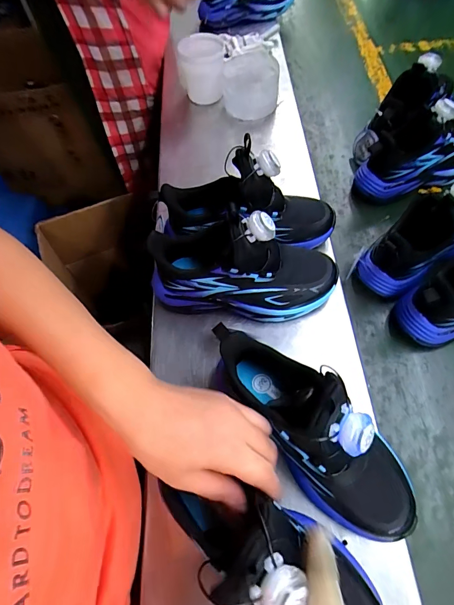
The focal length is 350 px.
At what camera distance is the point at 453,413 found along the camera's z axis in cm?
37.9

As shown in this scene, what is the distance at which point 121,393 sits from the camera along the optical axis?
23.6 centimetres

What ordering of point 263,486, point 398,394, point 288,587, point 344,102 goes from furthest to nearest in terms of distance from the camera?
point 344,102, point 398,394, point 263,486, point 288,587

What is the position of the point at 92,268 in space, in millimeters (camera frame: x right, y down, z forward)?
(-374, -96, 971)

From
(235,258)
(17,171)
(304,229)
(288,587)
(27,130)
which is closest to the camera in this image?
(288,587)

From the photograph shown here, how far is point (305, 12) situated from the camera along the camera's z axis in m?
0.814

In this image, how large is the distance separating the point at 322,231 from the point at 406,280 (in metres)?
0.117

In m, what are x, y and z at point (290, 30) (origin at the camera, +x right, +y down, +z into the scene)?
(0.138, -0.585, 0.749)

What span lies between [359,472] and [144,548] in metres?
0.215

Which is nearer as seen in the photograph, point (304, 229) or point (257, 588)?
point (257, 588)

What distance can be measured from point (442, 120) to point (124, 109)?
581mm

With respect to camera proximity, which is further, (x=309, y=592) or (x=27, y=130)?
(x=27, y=130)

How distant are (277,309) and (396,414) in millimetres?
173

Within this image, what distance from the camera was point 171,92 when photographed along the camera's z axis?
637mm

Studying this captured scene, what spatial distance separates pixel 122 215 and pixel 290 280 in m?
0.644

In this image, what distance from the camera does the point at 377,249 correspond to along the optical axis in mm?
423

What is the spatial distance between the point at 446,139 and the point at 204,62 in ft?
1.285

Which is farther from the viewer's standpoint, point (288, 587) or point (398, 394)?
point (398, 394)

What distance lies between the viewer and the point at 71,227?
845mm

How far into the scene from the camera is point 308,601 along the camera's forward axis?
20.1 cm

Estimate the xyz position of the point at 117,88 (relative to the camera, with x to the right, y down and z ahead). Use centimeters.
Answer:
(-21.1, -41.3, 67.2)

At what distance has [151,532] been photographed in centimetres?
33.7

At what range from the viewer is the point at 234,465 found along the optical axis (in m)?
0.235
